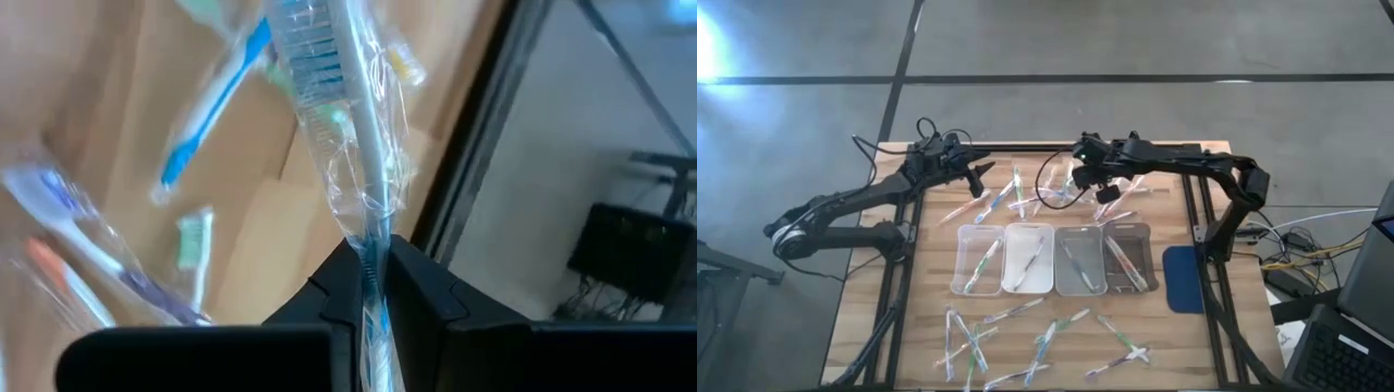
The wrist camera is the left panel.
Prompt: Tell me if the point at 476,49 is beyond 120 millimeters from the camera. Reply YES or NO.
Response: YES

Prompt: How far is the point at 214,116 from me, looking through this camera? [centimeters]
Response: 19.3

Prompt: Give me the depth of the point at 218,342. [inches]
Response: 1.4

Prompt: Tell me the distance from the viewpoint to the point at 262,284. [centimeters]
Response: 23.5

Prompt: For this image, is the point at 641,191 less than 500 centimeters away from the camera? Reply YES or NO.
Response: YES

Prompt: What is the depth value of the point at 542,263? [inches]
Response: 81.1

